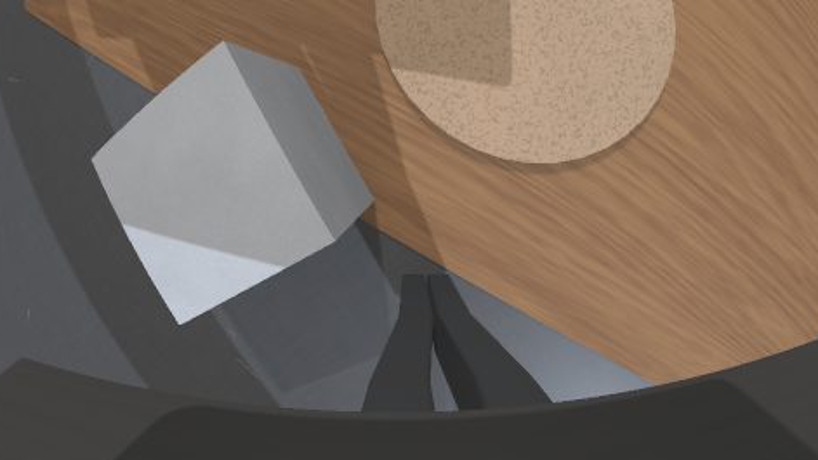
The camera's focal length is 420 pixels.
The side of the gripper that the block at (230, 179) is on is the left.
The remaining forward travel before the fingers are even with the spot at pixel (143, 334) is 0.020m.
As shown by the wrist cam, the gripper reaches the block at (230, 179) in aim by moving up.
To grasp the coaster at (525, 19), the jaws have to slide right.
The in-plane displacement between the gripper axis and the spot at pixel (143, 334) amounts to 0.127m left and 0.035m down.
The spot at pixel (360, 230) appears at a camera distance of 0.144m.
On the wrist cam picture, the coaster at (525, 19) is away from where the fingers aim, vertically, by 0.091m up.
The lateral move that lines the hand up with the spot at pixel (360, 230) is 0.022m left.
